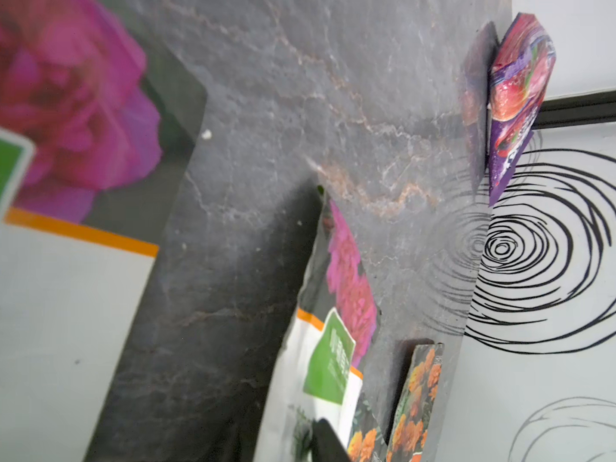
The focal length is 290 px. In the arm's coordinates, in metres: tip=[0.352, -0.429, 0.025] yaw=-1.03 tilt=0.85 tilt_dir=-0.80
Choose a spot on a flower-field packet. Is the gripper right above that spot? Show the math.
Flower-field packet: pixel (338, 323)
Spot straight below the gripper: (248, 404)
Gap right in the image ≈ 0.027 m
Gap up in the image ≈ 0.026 m
Image right, in the arm's axes = (cos(yaw), sin(yaw)) = (cos(-1.03), sin(-1.03)) = (0.515, -0.857)
Image up, in the arm's axes = (-sin(yaw), cos(yaw)) = (0.857, 0.515)
Move = gap right × image right + gap up × image up = 0.027 × (0.515, -0.857) + 0.026 × (0.857, 0.515) = (0.036, -0.010) m
Goal = tip + move = (0.352, -0.429) + (0.036, -0.010) = (0.388, -0.439) m
Length of the move = √(0.036² + (-0.010)²) = 0.037 m
Lined up (within 0.02 m)? 0.037 ≥ 0.02, so no
